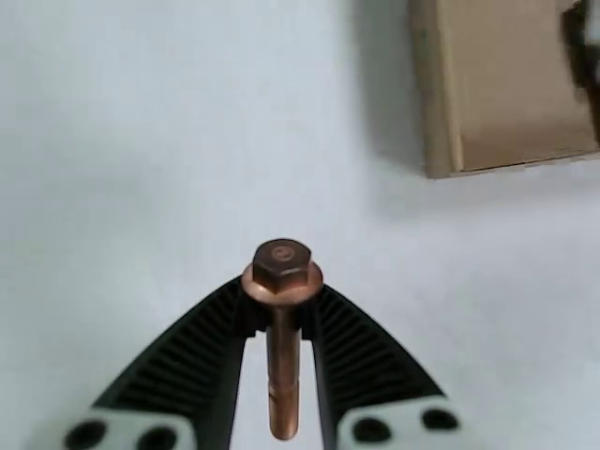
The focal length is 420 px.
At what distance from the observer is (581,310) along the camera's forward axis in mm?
225

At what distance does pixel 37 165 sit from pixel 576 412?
0.34 m

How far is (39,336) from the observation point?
263mm

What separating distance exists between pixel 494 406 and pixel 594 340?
6.4 centimetres

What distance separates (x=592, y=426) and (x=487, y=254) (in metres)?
0.11

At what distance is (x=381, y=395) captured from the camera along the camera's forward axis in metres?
0.09

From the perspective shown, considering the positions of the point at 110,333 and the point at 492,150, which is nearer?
the point at 492,150

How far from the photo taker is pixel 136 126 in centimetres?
24.1

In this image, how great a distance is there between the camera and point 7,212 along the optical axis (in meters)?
0.26

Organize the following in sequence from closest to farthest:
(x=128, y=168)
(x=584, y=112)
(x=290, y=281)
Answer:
1. (x=290, y=281)
2. (x=584, y=112)
3. (x=128, y=168)

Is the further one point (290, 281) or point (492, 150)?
point (492, 150)

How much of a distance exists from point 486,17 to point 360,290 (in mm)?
154

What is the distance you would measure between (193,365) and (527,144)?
0.655 ft

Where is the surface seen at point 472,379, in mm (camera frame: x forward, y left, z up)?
(234, -95, -86)

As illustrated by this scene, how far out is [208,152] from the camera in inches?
9.38

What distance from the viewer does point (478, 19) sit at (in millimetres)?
212

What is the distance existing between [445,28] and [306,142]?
0.09m

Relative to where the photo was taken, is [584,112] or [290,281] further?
[584,112]

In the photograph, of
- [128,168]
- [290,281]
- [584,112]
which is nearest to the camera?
[290,281]

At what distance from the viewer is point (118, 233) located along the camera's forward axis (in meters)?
0.25

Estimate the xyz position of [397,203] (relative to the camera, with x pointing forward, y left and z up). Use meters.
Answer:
(0.230, -0.052, 0.011)

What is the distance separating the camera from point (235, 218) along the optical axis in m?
0.24

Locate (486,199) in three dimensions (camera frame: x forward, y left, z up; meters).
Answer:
(0.224, -0.098, 0.013)
